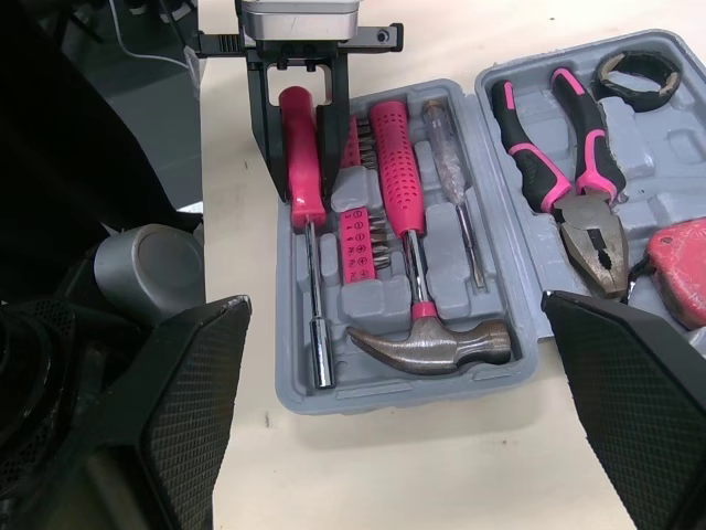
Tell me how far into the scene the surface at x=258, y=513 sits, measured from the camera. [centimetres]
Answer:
I'd estimate 19 centimetres.
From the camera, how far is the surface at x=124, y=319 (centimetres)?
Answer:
It's 32 centimetres away.
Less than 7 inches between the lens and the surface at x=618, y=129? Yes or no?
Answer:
no
